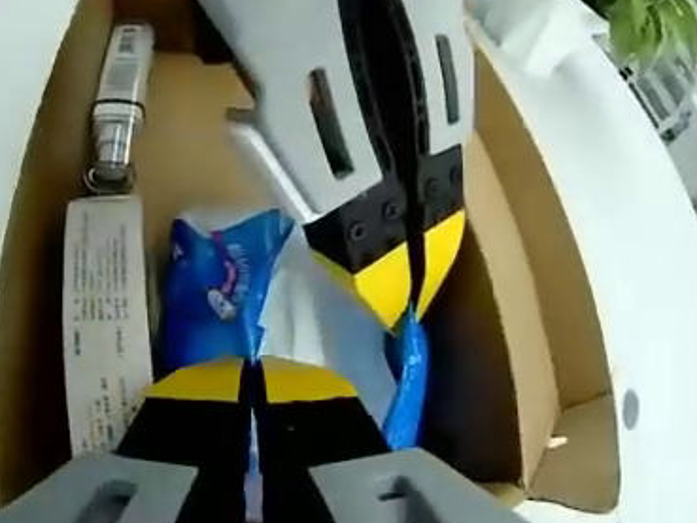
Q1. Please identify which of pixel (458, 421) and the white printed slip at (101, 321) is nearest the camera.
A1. It's the white printed slip at (101, 321).

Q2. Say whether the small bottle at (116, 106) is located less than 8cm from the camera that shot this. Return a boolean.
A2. false

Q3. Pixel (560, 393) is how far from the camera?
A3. Maybe 24.0cm.

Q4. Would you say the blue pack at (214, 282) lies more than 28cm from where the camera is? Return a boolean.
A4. false

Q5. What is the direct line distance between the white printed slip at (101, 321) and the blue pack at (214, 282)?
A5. I get 4.6cm.

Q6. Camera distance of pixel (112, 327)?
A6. I'd say 10.5cm.

